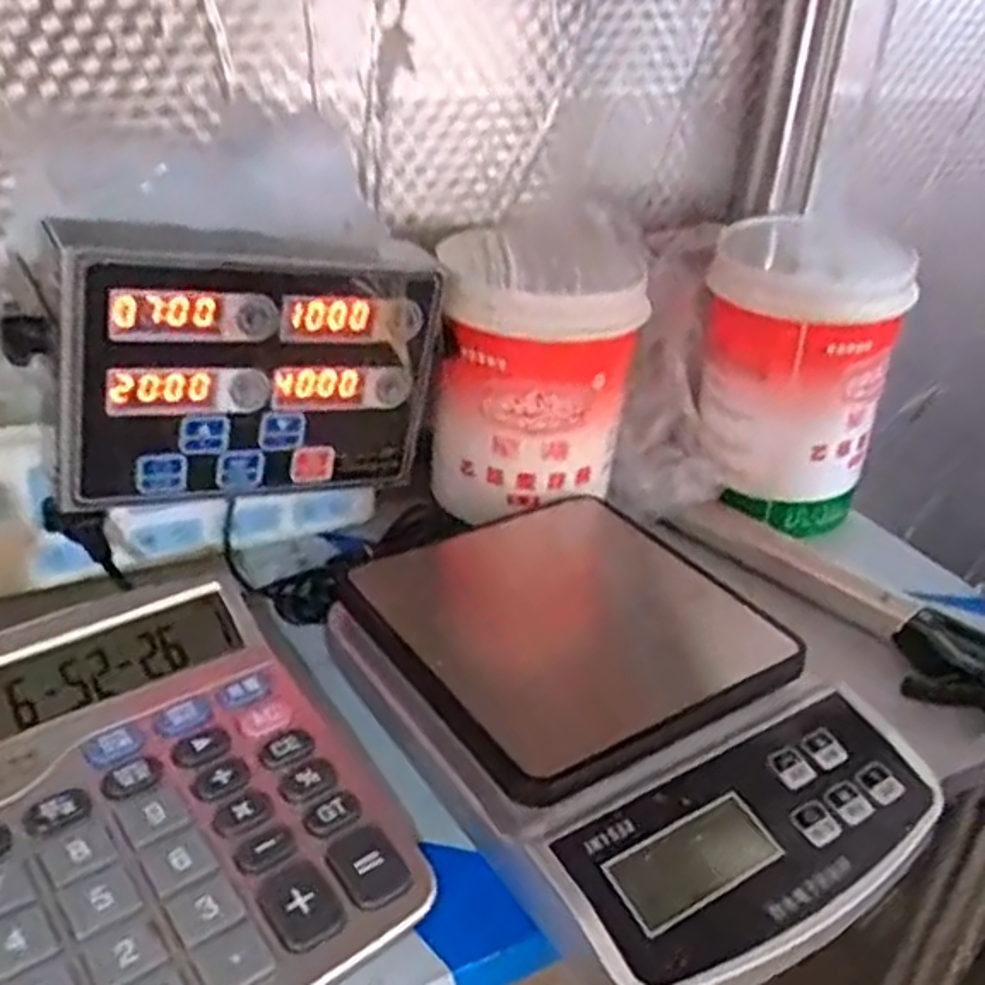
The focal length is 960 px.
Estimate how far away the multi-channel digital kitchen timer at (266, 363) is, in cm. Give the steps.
Opposite edges: (55, 363), (432, 363)
Physical size: about 16.7 cm
Size in the image = 432 - 55 = 377 px
Distance from the camera = focal length * physical size / size in the image = 960 * 16.7 / 377 = 42.5 cm
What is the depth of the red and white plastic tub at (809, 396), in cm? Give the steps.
Opposite edges: (807, 215), (807, 536)
Physical size: about 18.6 cm
Size in the image = 536 - 215 = 321 px
Distance from the camera = focal length * physical size / size in the image = 960 * 18.6 / 321 = 55.6 cm
